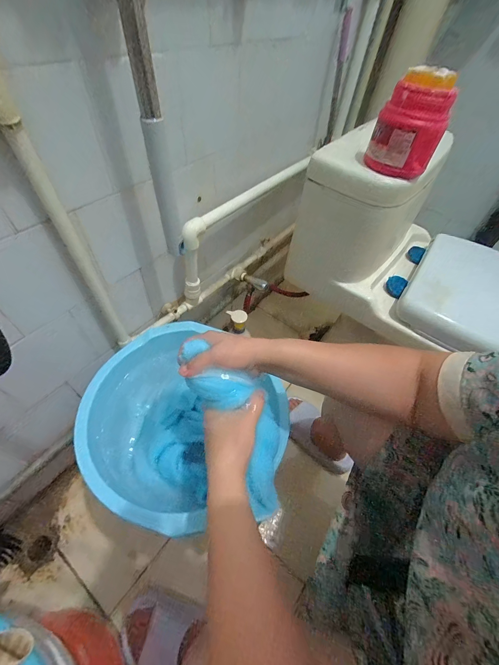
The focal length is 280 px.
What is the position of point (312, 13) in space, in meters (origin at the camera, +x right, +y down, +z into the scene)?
(0.121, -0.610, 0.534)

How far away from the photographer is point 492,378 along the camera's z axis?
261mm

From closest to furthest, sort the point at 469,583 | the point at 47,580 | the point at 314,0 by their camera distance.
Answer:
the point at 469,583
the point at 314,0
the point at 47,580

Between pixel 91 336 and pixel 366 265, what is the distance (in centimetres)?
66.1

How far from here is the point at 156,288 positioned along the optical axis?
615 millimetres

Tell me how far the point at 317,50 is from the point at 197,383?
78.0cm

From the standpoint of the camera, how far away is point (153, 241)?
533mm

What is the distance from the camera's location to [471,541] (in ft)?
0.757

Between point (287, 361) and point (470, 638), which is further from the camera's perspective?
point (287, 361)

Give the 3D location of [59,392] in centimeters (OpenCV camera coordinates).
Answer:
(-38.2, 12.1, 56.2)

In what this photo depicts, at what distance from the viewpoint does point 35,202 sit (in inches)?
13.87

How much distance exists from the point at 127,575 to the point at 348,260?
35.66 inches

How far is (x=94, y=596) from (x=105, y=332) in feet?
1.859

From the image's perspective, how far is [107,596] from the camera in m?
0.604

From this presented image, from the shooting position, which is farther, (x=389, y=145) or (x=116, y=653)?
(x=116, y=653)

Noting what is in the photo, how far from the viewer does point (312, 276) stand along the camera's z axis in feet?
2.504

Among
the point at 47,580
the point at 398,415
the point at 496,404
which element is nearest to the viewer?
the point at 496,404

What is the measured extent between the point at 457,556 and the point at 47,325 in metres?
0.592

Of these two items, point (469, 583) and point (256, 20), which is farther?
point (256, 20)

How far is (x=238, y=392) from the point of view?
0.351 m

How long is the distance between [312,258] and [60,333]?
57.3 cm

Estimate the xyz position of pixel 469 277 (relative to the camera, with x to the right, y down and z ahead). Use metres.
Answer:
(0.498, -0.125, 0.633)

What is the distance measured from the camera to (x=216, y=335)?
0.380 metres
